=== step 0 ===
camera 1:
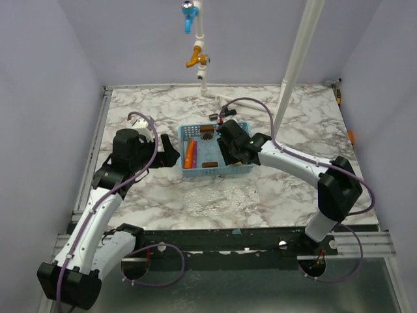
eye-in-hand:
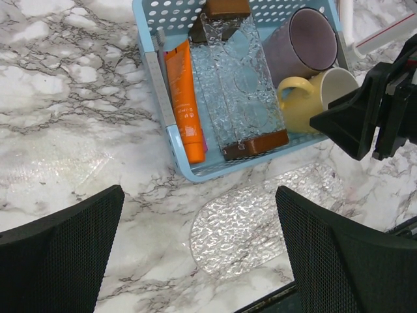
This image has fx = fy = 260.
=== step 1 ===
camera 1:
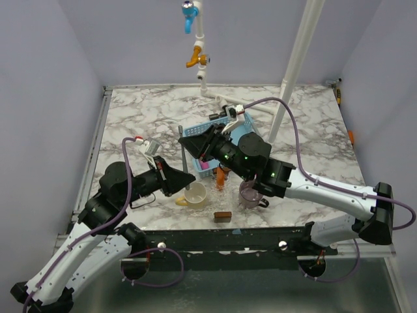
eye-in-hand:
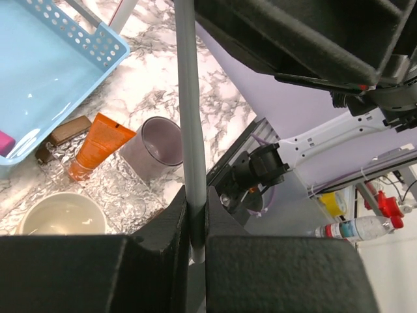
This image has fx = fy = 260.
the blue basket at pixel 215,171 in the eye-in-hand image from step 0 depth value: 28.9 cm.
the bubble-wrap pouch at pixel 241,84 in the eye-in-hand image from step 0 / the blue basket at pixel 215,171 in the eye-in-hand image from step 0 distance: 11.3 cm.
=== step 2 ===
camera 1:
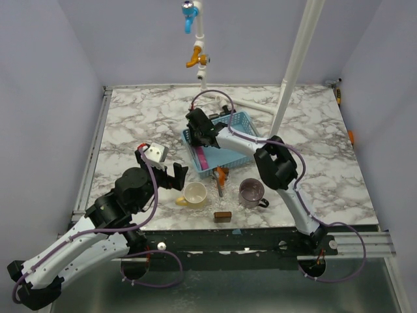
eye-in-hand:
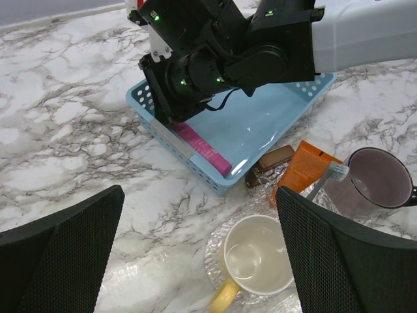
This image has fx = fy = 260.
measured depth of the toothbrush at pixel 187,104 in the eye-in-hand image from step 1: 8.9 cm.
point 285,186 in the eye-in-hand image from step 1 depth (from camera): 78.8 cm.
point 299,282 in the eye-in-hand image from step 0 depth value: 11.2 cm.
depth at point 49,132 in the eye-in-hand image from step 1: 30.5 cm.
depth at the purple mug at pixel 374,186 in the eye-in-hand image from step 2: 39.7 cm.
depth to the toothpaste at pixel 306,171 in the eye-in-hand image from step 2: 28.8 cm.
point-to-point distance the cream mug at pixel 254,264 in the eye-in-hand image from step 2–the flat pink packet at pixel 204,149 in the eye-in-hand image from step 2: 18.5 cm.
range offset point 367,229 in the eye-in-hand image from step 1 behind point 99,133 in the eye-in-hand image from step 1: 40.4 cm.
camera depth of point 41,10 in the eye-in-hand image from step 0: 30.2 cm.
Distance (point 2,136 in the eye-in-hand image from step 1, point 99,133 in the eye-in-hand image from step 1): 14.0 cm.
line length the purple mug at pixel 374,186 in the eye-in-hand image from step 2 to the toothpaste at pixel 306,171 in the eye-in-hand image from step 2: 18.8 cm.
